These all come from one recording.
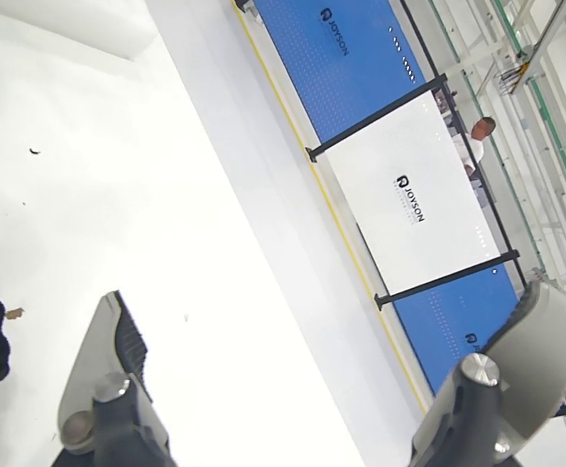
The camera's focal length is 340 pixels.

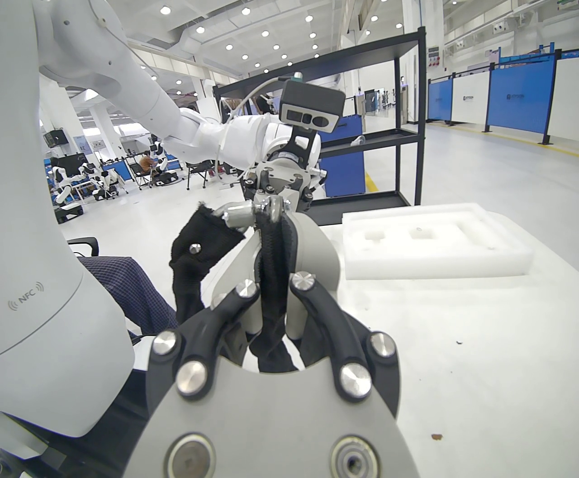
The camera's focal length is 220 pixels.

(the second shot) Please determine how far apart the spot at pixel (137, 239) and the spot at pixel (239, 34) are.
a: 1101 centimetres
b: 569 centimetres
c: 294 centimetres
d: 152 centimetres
b
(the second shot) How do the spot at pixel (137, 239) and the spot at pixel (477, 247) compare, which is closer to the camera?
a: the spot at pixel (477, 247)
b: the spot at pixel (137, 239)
a
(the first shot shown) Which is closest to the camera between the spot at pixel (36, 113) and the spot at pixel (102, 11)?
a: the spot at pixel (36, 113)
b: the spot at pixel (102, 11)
a
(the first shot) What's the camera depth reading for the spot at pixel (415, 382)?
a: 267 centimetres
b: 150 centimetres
a
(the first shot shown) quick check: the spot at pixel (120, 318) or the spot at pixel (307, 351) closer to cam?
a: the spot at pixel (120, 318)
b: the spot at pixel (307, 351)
a
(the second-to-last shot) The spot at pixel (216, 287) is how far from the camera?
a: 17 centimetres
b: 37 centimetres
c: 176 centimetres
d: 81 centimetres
b
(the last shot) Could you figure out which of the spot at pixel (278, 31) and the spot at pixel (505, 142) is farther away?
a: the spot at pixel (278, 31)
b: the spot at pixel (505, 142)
a
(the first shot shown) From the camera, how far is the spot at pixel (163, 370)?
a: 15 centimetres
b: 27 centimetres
b
